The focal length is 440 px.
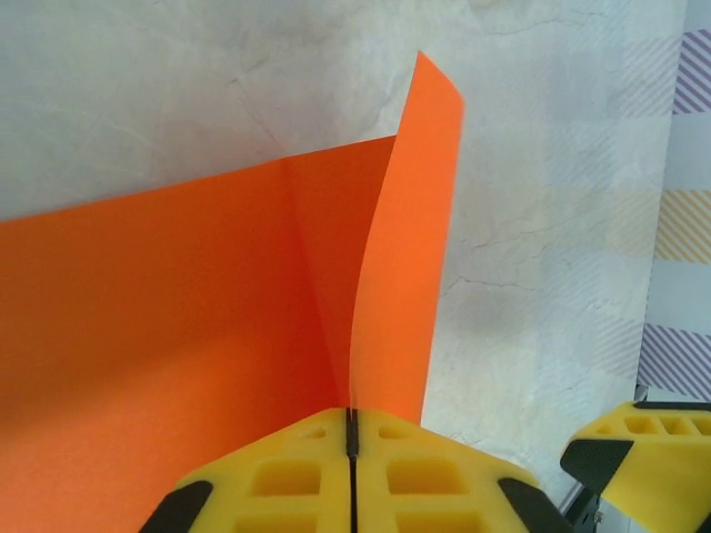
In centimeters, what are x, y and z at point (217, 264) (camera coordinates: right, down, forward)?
(-3.6, -0.1, 11.7)

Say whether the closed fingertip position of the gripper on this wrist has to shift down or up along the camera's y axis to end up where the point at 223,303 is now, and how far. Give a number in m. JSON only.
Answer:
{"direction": "up", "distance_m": 0.025}

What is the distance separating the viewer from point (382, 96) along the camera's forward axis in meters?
0.15

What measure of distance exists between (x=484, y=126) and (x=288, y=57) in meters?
0.11

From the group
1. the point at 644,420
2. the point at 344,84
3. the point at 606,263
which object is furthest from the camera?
the point at 606,263

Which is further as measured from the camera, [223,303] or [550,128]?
[550,128]

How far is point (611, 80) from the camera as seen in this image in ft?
1.03

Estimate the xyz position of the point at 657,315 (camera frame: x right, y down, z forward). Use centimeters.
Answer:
(39.8, 6.2, 55.7)

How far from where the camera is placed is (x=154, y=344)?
0.11 metres

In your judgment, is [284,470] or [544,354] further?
[544,354]

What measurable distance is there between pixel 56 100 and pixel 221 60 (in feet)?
0.13

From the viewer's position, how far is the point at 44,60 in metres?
0.09

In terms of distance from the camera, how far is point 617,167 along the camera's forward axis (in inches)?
13.90

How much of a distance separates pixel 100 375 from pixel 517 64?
22.2 cm

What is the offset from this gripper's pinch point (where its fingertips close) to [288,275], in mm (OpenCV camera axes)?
(-20, -33, 43)

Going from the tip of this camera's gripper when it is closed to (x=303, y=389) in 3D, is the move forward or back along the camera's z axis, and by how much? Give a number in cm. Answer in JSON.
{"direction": "forward", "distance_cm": 5.4}

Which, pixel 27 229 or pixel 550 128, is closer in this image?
pixel 27 229

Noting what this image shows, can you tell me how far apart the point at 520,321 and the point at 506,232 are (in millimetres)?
63

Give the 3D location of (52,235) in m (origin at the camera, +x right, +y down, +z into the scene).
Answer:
(-0.062, -0.007, 0.091)

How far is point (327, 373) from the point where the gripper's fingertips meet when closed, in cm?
6.1

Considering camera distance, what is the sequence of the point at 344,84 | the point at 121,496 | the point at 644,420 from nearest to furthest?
the point at 121,496
the point at 344,84
the point at 644,420

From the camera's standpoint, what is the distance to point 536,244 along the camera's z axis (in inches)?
10.37

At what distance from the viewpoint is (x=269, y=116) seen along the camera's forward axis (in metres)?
0.12

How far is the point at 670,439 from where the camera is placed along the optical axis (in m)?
0.16

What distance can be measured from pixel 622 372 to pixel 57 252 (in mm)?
539

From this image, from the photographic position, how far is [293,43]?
0.12 meters

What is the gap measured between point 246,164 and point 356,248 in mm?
40
